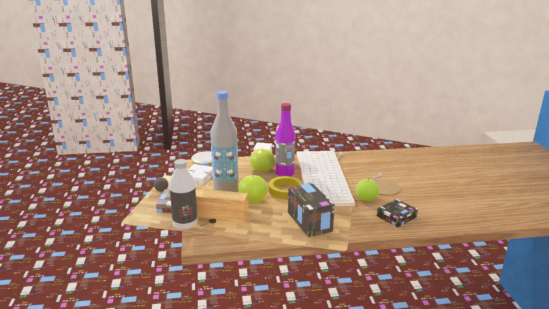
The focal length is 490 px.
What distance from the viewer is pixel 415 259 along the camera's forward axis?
7.432 feet

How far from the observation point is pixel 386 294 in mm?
2045

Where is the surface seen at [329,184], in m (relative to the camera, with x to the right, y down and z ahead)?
(0.164, 0.089, 1.478)

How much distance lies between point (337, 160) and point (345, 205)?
27.6 cm

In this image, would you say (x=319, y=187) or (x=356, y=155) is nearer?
(x=319, y=187)

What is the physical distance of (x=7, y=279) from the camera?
211.9 cm

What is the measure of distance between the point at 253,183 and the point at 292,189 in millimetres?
120

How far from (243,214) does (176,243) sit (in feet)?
3.84

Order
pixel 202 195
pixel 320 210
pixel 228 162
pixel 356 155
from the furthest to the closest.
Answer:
pixel 356 155 > pixel 228 162 > pixel 202 195 > pixel 320 210

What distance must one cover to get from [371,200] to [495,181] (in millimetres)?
440

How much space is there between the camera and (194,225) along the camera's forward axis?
4.243 feet

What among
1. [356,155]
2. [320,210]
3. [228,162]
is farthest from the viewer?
[356,155]

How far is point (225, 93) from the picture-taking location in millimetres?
1350

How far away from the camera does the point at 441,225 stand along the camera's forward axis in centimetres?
130.6

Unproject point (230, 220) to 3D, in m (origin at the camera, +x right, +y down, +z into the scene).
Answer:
(-0.117, 0.176, 1.316)

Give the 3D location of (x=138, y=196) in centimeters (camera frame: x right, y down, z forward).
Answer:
(-76.8, 23.7, 278.8)

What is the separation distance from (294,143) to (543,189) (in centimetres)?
76.7

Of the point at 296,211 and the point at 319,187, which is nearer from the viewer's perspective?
the point at 296,211

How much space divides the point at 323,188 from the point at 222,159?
0.31 metres

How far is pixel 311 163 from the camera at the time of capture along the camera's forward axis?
5.283ft

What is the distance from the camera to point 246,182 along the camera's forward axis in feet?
4.50

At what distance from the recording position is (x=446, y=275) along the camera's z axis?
216.1cm
